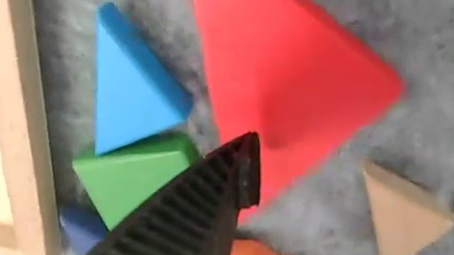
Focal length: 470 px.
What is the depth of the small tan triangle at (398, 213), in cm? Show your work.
True span ~ 2.3 cm
Opposite edges: (372, 219), (446, 205)
Span in pixels = sqrt((446 - 372)**2 + (219 - 205)**2) = 75 px
Depth = focal length * true span / span in pixels = 470 * 2.3 / 75 = 14.4 cm
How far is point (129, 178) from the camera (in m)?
0.14
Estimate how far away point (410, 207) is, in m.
0.14
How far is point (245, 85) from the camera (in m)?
0.12
